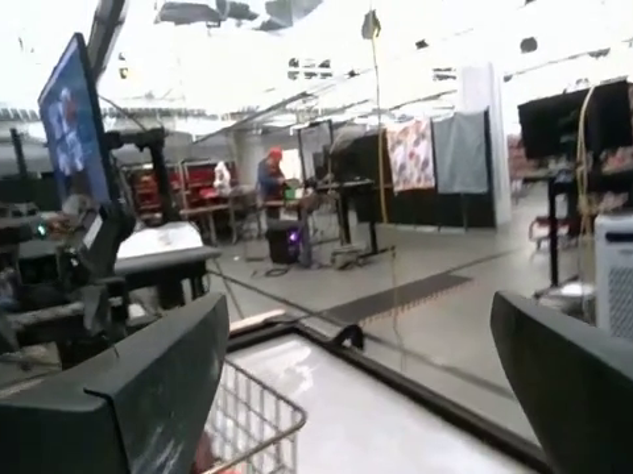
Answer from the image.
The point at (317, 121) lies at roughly 5.60 metres from the camera.
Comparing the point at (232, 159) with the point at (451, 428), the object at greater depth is the point at (232, 159).
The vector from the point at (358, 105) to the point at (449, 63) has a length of 1.22 metres.
